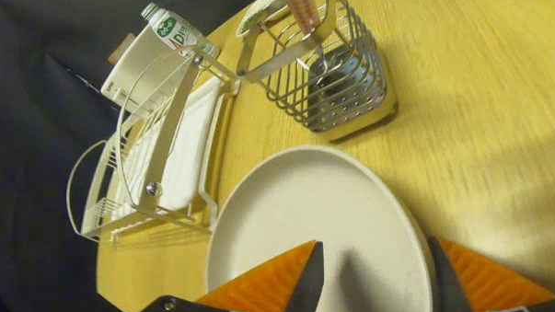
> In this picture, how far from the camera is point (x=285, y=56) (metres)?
Approximately 0.176 m
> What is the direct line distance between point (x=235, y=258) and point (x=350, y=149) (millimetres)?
Approximately 147 mm
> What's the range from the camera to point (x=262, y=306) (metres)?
Approximately 0.098 m
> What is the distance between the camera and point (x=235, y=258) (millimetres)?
Approximately 252 mm
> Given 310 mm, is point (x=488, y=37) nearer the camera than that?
Yes
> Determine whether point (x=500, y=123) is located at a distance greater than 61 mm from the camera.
Yes
